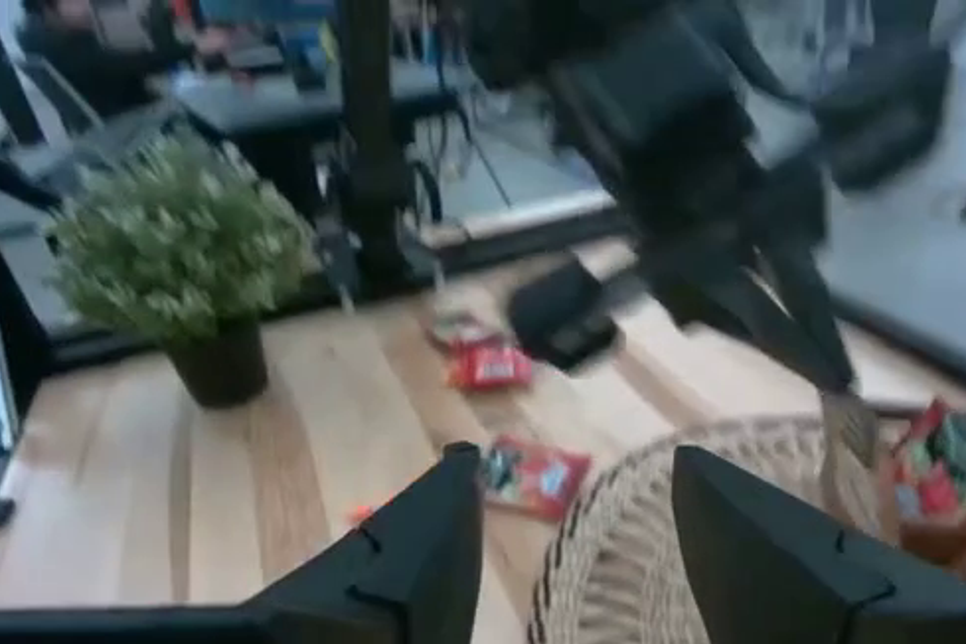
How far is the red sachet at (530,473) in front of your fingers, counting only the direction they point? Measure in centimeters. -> roughly 30.8 centimeters
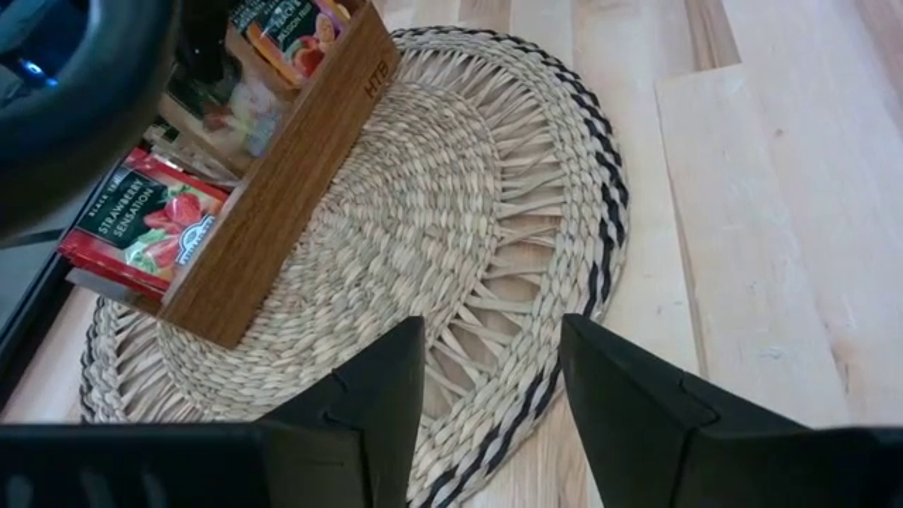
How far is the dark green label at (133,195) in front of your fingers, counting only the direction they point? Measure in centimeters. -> roughly 14.9 centimeters
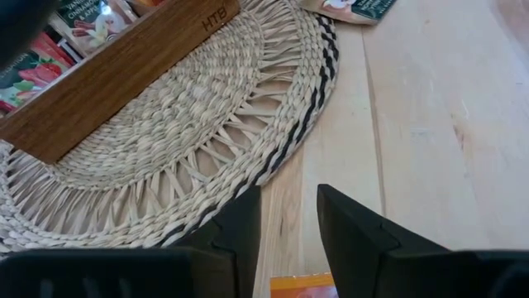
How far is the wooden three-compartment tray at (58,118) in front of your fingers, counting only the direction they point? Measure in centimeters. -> roughly 11.8 centimeters
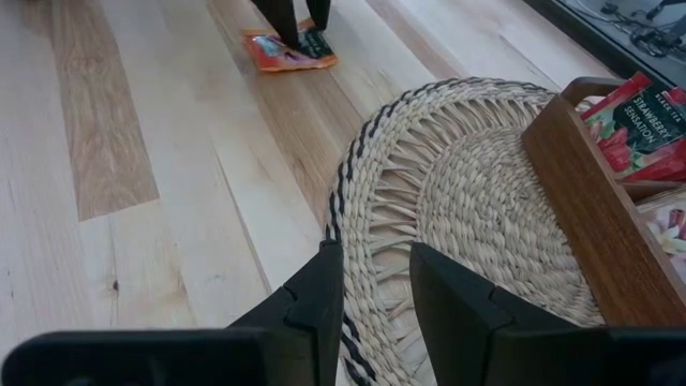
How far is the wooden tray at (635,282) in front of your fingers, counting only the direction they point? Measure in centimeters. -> roughly 7.3 centimeters
